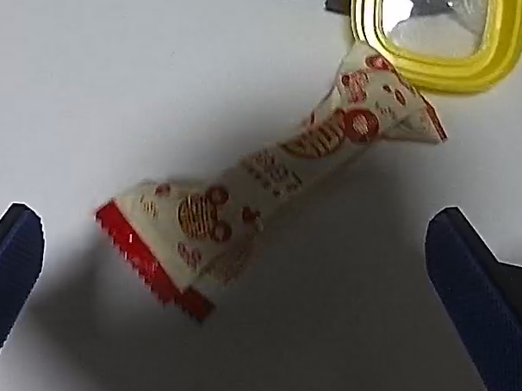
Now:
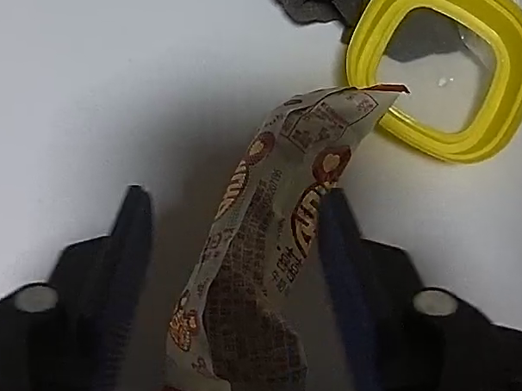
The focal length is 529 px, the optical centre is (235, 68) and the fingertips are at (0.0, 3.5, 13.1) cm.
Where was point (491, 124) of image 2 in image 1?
[493, 54]
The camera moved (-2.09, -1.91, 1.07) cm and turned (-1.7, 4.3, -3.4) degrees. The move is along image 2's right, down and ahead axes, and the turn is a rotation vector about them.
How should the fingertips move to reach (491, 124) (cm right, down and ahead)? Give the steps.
Same point in image 1: (493, 54)
Lens distortion: too large to triangulate
Depth: about 18.9 cm
Right of the camera: about 10.0 cm
Down from the camera: about 2.2 cm
Offset = (right, down, depth) - fingertips = (10.0, 2.2, 18.9) - (0.0, 3.5, 13.1) = (10.0, -1.3, 5.8) cm
If I closed now, would that point be between the fingertips? no
